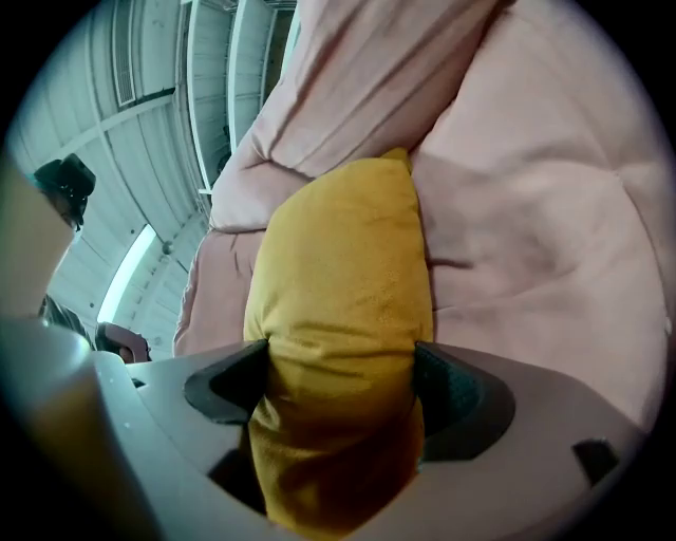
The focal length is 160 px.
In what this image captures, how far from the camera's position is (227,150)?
5.237 ft

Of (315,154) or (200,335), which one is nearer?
(315,154)

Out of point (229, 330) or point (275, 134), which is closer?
point (275, 134)

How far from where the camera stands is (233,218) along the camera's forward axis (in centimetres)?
32.9

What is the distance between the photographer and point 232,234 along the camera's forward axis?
0.365 metres

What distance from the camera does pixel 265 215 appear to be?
28.8 centimetres

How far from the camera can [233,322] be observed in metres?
0.276

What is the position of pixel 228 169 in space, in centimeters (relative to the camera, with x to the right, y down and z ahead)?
(-23.9, -21.4, 27.7)

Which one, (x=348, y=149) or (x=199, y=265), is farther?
(x=199, y=265)

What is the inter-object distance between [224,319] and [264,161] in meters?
0.313

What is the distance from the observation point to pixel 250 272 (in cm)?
31.0

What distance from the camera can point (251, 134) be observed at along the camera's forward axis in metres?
0.209

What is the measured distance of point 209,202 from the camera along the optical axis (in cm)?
244.3

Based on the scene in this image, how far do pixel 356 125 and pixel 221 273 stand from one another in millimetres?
366

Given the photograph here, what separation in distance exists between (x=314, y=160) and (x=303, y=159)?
18mm

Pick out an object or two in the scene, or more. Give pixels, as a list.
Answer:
- pillow (338, 275)

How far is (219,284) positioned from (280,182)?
248 millimetres

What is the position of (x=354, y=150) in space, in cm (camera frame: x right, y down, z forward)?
(1.9, -13.4, 16.0)
